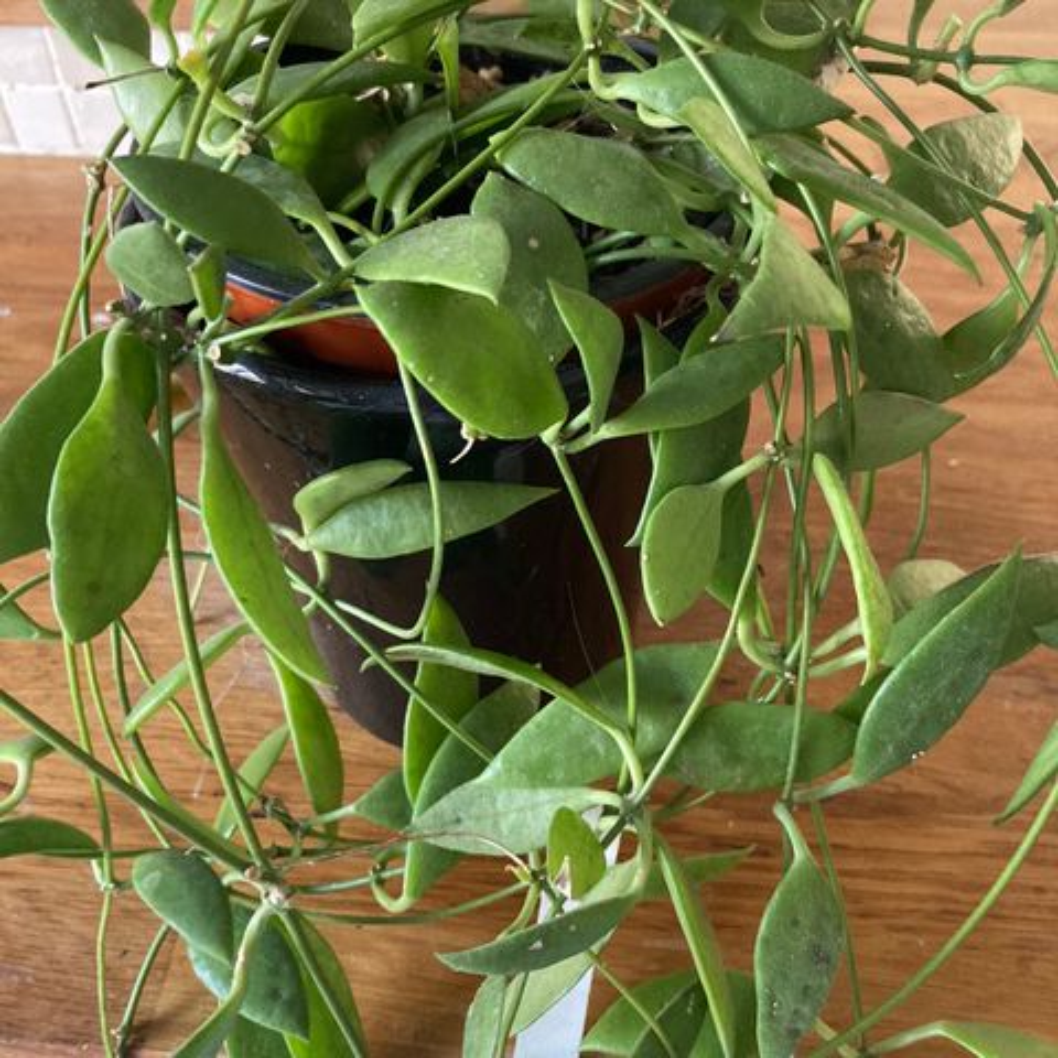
**Question:** Could a parallel gripper set to 0.2 m close around the black plastic pot? (yes/no)
**Answer:** yes

**Question:** Please estimate the real-world length of the glossy leaf at pixel <250, 552>, taking its longest visible dimension. (Unit: m) A rough figure will do.
**Answer:** 0.06 m

**Question:** So how far is the black plastic pot at pixel <483, 569> from the glossy leaf at pixel <250, 552> (m)? A rough figure will do.
**Answer:** 0.15 m

